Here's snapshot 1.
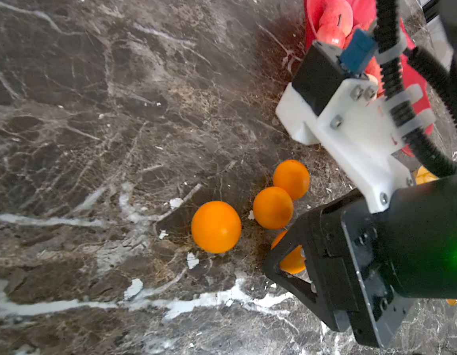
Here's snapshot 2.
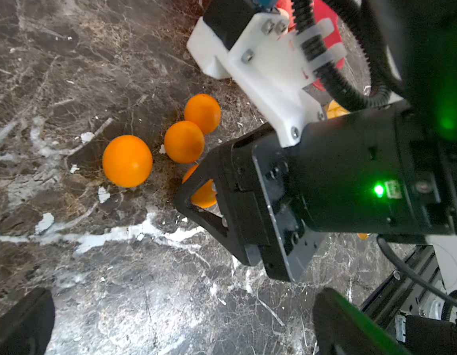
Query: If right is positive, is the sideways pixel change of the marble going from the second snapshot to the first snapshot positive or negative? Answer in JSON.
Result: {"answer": "positive"}
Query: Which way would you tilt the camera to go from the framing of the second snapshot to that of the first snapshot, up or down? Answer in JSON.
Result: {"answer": "up"}
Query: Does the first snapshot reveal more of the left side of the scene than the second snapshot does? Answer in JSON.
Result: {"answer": "yes"}
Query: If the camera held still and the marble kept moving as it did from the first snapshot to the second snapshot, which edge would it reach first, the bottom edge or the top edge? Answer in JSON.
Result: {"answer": "the top edge"}
